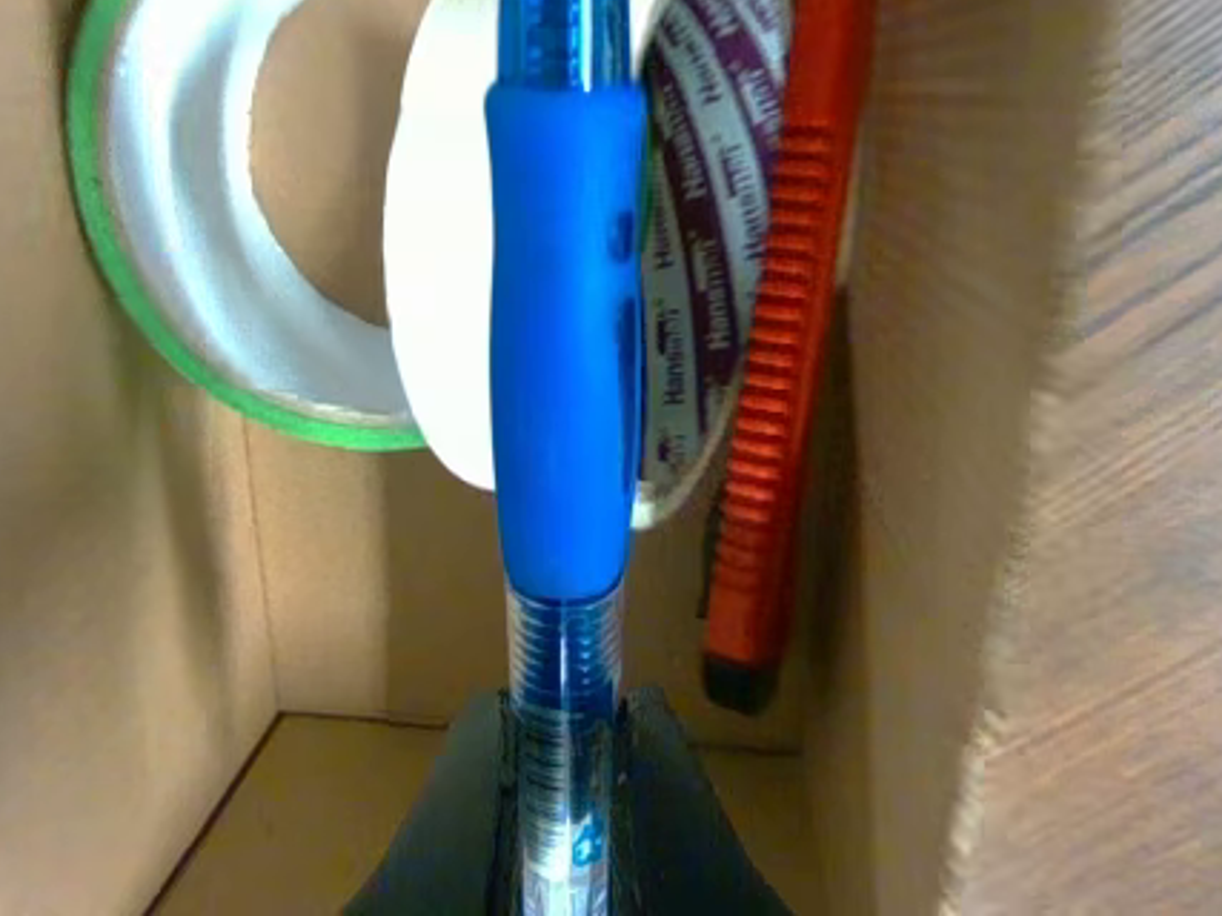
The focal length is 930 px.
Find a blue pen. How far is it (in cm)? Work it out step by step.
Position in the image: (562, 110)
Edge pixels: (493, 400), (639, 400)
Span in pixels = 639 - 493 = 146 px
True span: about 1.1 cm
Depth = focal length * true span / span in pixels = 930 * 1.1 / 146 = 7.0 cm
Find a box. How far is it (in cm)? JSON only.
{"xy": [41, 582], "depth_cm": 14.7}
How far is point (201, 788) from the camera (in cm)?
20.0
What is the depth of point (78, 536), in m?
0.155
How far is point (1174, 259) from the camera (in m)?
0.178
